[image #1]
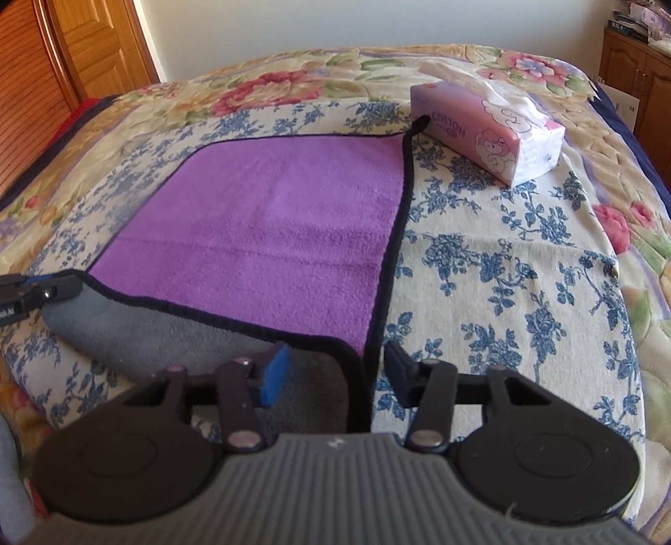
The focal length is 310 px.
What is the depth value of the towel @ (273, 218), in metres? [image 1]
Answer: ~0.238 m
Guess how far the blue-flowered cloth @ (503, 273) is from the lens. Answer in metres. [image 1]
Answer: ~0.188 m
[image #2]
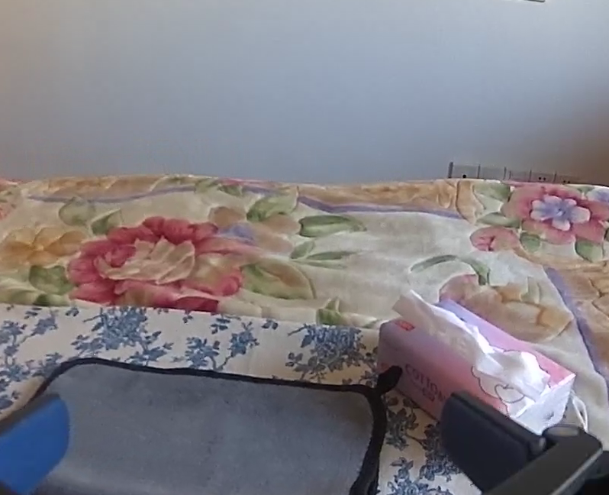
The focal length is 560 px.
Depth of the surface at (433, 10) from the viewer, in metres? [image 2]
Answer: ~1.475 m
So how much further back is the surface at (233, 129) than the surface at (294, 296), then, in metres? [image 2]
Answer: ~1.016 m
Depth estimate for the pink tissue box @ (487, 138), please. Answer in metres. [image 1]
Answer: ~0.233 m
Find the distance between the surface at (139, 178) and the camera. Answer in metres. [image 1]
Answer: ~0.358 m
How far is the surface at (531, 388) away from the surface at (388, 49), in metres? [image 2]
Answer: ~1.345 m
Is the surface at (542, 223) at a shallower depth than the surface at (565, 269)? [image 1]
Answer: nope
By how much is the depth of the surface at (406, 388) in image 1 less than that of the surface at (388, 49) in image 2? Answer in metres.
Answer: 1.449 m
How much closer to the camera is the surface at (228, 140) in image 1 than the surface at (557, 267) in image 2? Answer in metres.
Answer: 0.374 m
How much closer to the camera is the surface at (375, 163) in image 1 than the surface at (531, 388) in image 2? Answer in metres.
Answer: 0.092 m
